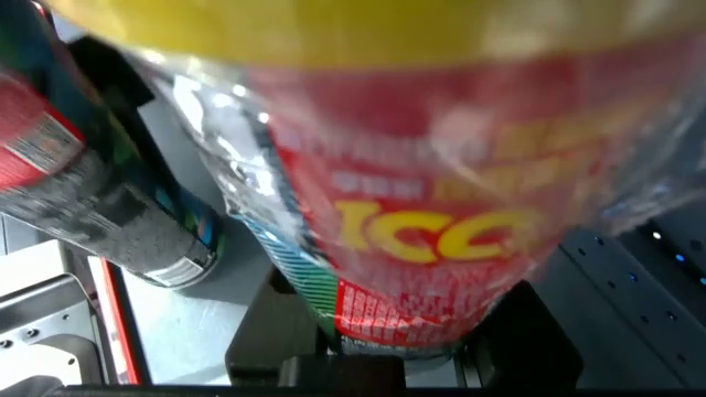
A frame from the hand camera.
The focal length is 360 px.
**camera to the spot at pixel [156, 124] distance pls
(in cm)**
32.6cm

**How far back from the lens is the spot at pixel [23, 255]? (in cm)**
42.3cm

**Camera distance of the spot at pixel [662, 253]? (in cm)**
21.6cm

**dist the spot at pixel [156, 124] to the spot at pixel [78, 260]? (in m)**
0.245m

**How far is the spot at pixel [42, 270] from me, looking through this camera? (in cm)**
41.7cm

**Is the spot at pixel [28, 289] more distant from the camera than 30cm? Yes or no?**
Yes

